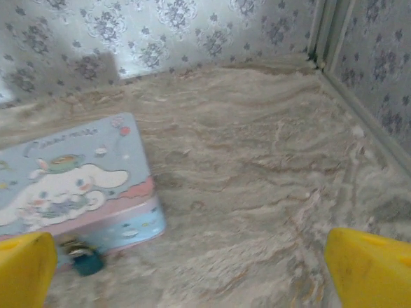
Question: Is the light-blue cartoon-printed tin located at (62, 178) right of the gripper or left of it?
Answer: left

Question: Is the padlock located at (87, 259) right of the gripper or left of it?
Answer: left

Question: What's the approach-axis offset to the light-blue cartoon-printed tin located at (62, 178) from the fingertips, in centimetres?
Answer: approx. 15.7 centimetres

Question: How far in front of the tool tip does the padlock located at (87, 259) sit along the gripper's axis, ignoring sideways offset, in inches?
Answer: approx. 4.6 inches

